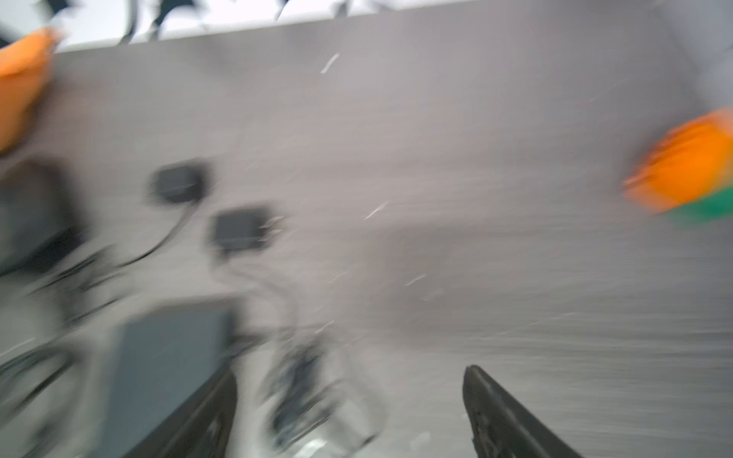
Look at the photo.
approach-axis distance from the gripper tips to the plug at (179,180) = 20.5 centimetres
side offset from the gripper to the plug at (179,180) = left by 17.7 centimetres
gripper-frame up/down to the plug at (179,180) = up by 1.1 centimetres
